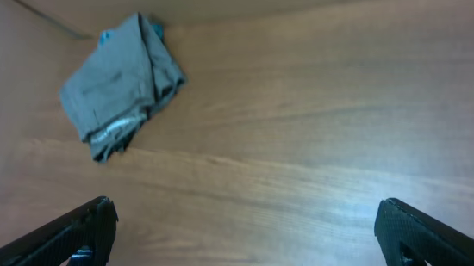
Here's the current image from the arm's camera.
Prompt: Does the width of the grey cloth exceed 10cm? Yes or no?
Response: Yes.

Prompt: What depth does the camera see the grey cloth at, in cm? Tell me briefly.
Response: About 65.9cm from the camera.

